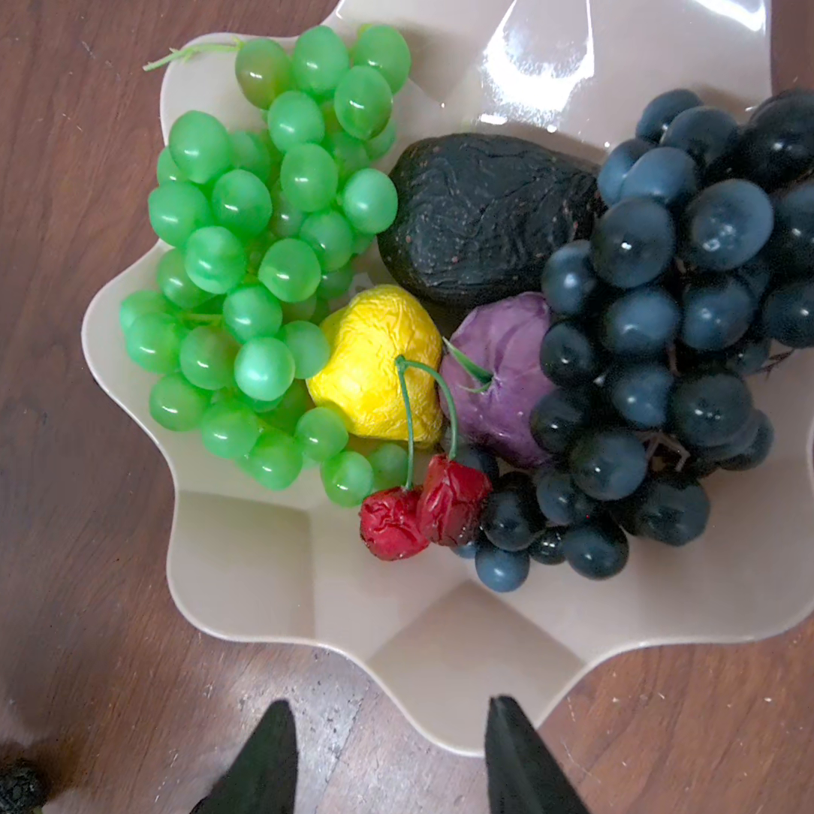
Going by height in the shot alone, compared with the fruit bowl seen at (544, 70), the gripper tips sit lower.
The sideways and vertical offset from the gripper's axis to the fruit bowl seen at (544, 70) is 0.059 m to the right and 0.118 m up.
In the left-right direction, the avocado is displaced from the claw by 0.035 m to the right.
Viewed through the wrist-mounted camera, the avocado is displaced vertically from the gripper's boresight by 0.079 m up.
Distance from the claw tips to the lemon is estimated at 0.117 m.
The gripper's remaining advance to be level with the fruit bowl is 0.164 m.
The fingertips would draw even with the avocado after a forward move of 0.118 m.
